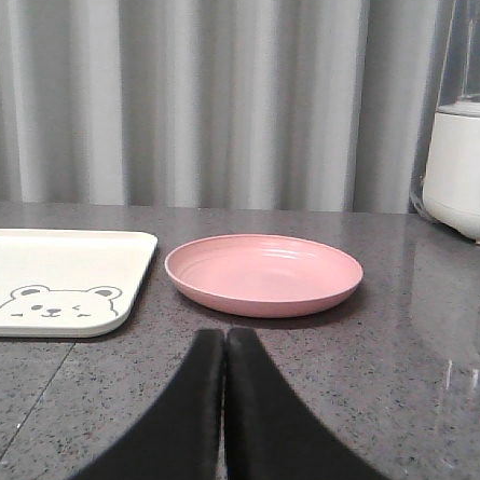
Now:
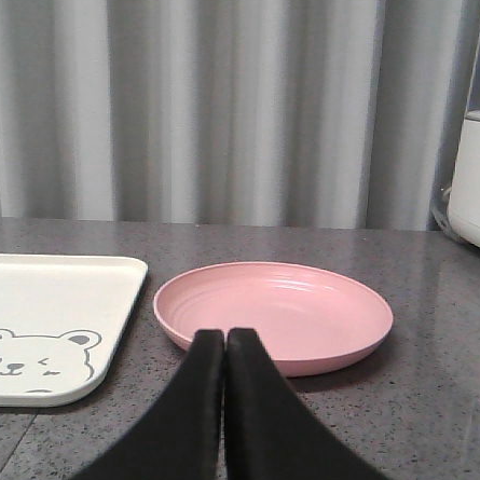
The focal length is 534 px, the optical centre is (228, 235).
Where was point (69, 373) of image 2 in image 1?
[98, 316]
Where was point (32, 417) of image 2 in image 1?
[72, 345]
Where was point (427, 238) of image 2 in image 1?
[404, 220]
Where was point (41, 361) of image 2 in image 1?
[74, 307]
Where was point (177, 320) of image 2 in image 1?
[185, 278]
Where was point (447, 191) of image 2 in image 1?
[422, 178]
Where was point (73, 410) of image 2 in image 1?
[104, 340]
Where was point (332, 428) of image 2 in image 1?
[309, 352]
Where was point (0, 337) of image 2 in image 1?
[38, 291]
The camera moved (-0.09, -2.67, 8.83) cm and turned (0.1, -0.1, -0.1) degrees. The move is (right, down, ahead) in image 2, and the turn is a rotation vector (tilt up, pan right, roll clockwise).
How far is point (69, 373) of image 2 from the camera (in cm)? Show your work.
Same point in image 1: (98, 316)
Lens distortion: small
Without the rotation = (98, 316) rotated by (-0.1, 0.1, 0.1) degrees = (99, 317)
Shift in y = 317 - 373 = -56 px
Pixels from centre = 317 - 235 = 82 px
Depth = (focal length * move down - pixels from centre * move ahead) / shift = (534 * (-2.67) - 82 * 8.83) / (-56) = (-1425.78 - 724.06) / (-56) = -2149.84 / (-56) = 38.4 cm
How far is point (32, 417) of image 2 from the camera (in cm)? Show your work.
Same point in image 1: (72, 345)
Lens distortion: small
Without the rotation = (72, 345) rotated by (-0.1, 0.1, 0.1) degrees = (73, 346)
Shift in y = 346 - 417 = -71 px
Pixels from centre = 346 - 235 = 111 px
Depth = (focal length * move down - pixels from centre * move ahead) / shift = (534 * (-2.67) - 111 * 8.83) / (-71) = (-1425.78 - 980.13) / (-71) = -2405.91 / (-71) = 33.9 cm
